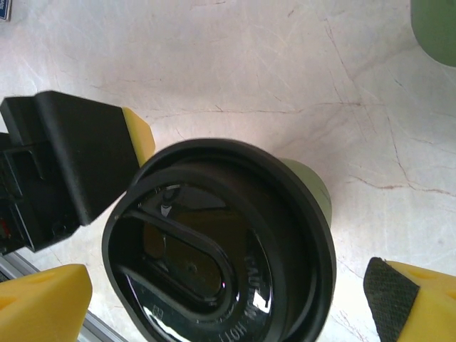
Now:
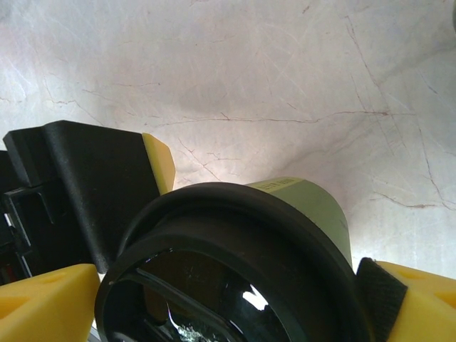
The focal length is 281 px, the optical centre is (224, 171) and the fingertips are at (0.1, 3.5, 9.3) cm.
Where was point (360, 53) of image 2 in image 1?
[337, 51]
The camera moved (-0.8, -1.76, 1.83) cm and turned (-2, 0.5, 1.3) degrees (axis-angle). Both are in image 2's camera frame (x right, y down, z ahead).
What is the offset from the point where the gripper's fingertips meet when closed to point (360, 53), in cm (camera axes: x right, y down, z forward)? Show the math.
In image 1: (337, 51)
Lens distortion: small
Without the rotation = (337, 51) rotated by (2, -0.5, -1.3) degrees = (333, 37)
Shift in x = 333 − 360 = -27 px
Pixels from centre = 333 − 224 = 109 px
Depth = (focal length × move right − pixels from centre × move ahead) / shift = (281 × (-0.8) − 109 × 1.83) / (-27) = (-224.8 − 199.47) / (-27) = -424.27 / (-27) = 15.7 cm
Right of the camera = (x − centre x) × depth / focal length = (360 − 224) × 15.7 / 281 = 7.6 cm
Down from the camera = (y − centre y) × depth / focal length = (53 − 171) × 15.7 / 281 = -6.6 cm
Offset = (right, down, depth) − fingertips = (7.6, -6.6, 15.7) − (0.1, 3.5, 9.3) = (7.5, -10.1, 6.4) cm
Between the fingers? no
